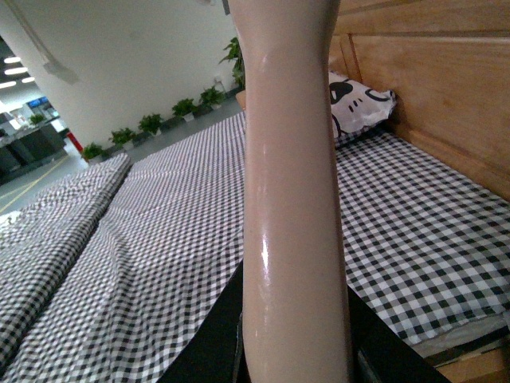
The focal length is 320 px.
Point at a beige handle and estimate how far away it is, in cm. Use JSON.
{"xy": [291, 159], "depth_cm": 7.9}
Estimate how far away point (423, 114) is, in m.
0.667
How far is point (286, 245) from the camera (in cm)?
7.2
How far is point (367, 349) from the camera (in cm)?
7.3
